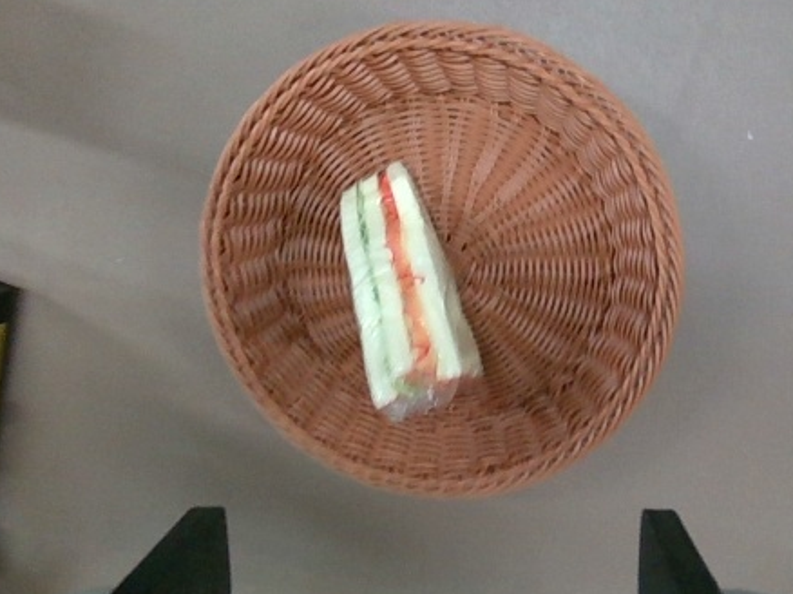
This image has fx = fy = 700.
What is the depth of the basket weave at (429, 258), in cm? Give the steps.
True size ~ 29.1 cm
Opposite edges: (203, 258), (681, 258)
Apparent size = 681 - 203 = 478 px
Distance from the camera = focal length * true size / apparent size = 700 * 29.1 / 478 = 42.6 cm
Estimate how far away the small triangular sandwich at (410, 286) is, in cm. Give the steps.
True size ~ 5.6 cm
Opposite edges: (356, 305), (450, 273)
Apparent size = sqrt((450 - 356)**2 + (305 - 273)**2) = 99 px
Distance from the camera = focal length * true size / apparent size = 700 * 5.6 / 99 = 39.6 cm
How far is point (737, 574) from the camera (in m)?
0.524
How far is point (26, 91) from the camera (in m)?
0.466
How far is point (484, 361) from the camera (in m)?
0.478
